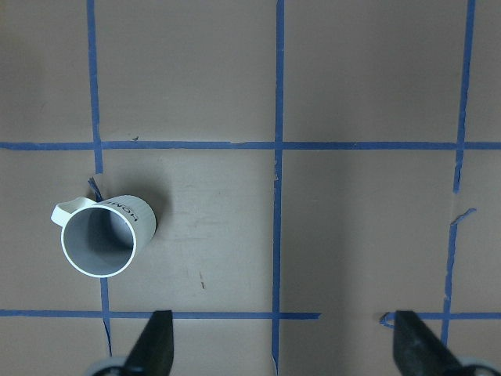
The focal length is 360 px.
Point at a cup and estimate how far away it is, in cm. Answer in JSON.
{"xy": [103, 234], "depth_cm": 48.5}
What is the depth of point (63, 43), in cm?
46.4
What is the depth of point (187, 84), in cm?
47.1
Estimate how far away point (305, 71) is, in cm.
46.7
